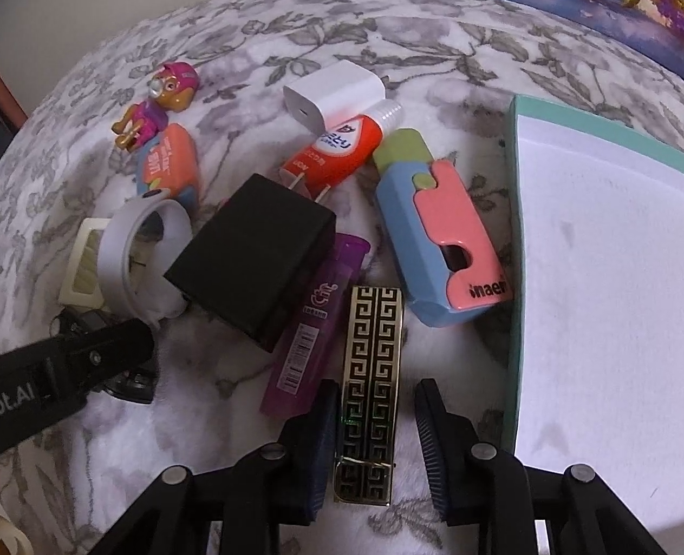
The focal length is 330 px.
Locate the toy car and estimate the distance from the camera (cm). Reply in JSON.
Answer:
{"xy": [136, 383], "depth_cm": 12.0}

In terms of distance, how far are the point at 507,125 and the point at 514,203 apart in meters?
0.058

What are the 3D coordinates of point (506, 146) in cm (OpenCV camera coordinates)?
(8.4, -7.1, 15.1)

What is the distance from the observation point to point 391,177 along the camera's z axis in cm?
12.6

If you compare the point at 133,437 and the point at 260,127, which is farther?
the point at 260,127

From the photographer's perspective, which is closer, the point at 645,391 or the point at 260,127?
the point at 645,391

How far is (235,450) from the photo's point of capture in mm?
119

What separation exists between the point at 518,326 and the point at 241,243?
9.5 centimetres

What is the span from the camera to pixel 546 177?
5.67 inches

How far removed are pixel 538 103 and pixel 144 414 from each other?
246mm

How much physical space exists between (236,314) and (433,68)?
20.6cm

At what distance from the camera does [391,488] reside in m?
0.106

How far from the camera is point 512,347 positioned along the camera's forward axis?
0.104 m

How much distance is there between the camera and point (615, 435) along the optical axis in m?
0.093

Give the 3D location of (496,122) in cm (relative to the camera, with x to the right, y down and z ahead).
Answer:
(8.8, -9.3, 16.5)

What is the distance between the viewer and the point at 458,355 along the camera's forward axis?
121mm

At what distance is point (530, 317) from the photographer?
12.0 cm

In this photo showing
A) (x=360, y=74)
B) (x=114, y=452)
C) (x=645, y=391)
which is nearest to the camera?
(x=645, y=391)
